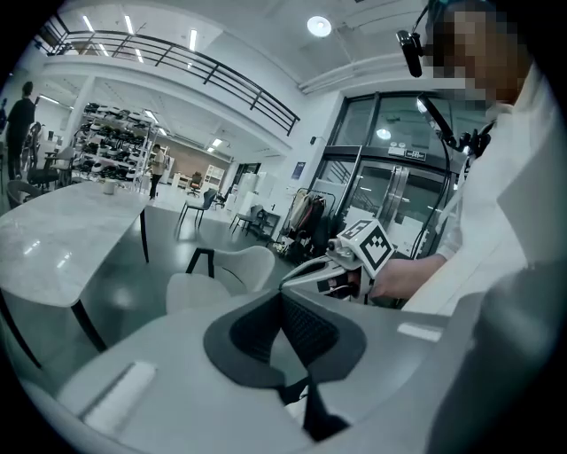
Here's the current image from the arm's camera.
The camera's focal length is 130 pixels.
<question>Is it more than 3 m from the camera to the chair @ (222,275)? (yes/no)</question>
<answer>No.</answer>
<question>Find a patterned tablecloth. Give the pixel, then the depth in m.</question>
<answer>Patterned tablecloth not visible.</answer>
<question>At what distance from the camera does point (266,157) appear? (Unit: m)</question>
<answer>4.34 m.</answer>
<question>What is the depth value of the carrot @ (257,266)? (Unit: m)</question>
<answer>Carrot not visible.</answer>
